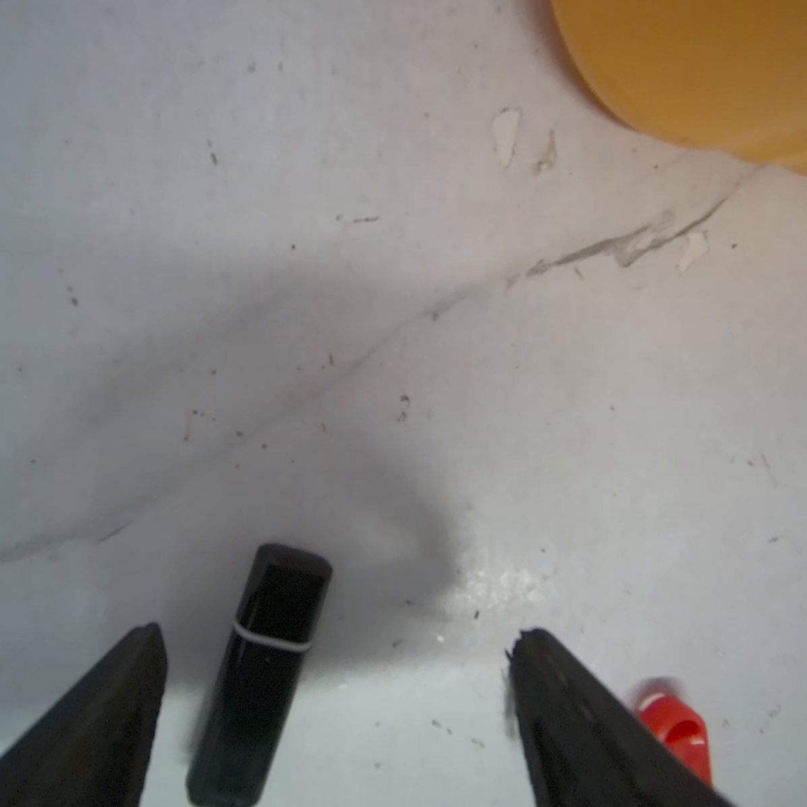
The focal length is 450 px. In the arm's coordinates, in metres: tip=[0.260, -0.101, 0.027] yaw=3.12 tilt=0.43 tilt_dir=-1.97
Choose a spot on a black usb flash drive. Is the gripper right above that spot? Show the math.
Black usb flash drive: pixel (261, 672)
Where the gripper would land: (338, 619)
Error right in the picture: about -0.018 m
Error up in the picture: about -0.004 m
Picture right, in the arm's axes = (cos(yaw), sin(yaw)) = (cos(3.12), sin(3.12)) = (-1.000, 0.022)
Picture up, in the arm's axes = (-sin(yaw), cos(yaw)) = (-0.022, -1.000)
Move = error right * picture right + error up * picture up = -0.018 * (-1.000, 0.022) + (-0.004) * (-0.022, -1.000) = (0.018, 0.004) m
Goal = tip + move = (0.260, -0.101) + (0.018, 0.004) = (0.278, -0.097) m
Distance to move = sqrt(0.018^2 + 0.004^2) = 0.018 m
Lined up (within 0.02 m)? 0.018 < 0.02, so yes
